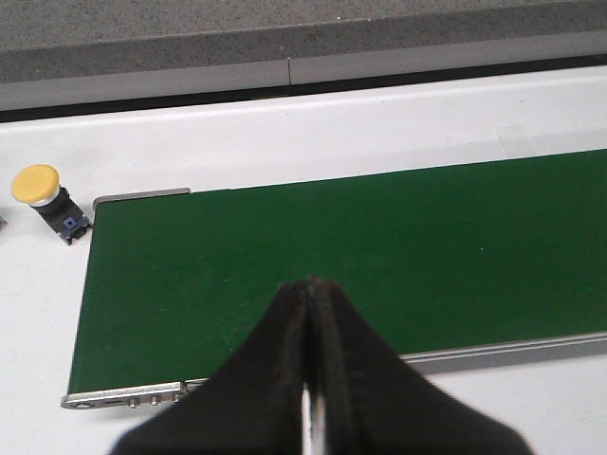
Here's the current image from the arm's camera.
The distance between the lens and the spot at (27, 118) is 0.525 m.
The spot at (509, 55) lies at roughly 0.525 m from the camera.
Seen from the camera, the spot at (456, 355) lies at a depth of 0.314 m.
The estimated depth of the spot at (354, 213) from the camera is 0.369 m.
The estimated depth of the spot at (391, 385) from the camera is 0.069 m.
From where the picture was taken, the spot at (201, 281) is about 0.344 m away.
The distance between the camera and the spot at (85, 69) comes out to 0.469 m.
